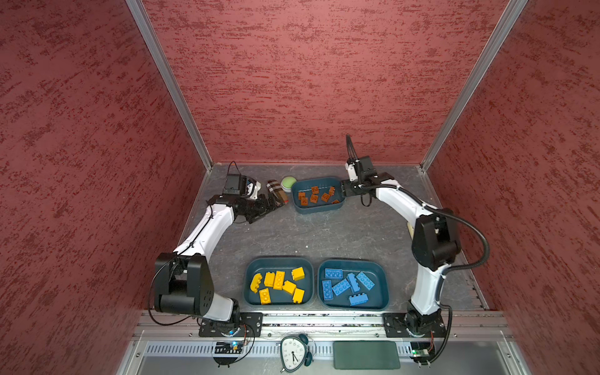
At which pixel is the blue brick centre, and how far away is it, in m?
(343, 285), 0.818 m
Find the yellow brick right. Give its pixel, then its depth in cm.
(298, 273), 84.3 cm
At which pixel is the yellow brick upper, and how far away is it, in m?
(265, 298), 0.794 m
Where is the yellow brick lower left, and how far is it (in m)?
(269, 278), 0.825 m
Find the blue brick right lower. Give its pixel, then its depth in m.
(368, 283), 0.836 m
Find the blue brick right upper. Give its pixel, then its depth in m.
(353, 284), 0.816 m
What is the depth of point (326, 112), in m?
1.029
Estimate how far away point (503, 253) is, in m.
0.779
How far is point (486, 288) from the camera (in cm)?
85.4
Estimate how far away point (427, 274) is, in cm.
56.9
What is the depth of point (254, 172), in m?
1.213
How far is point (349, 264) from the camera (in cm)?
89.9
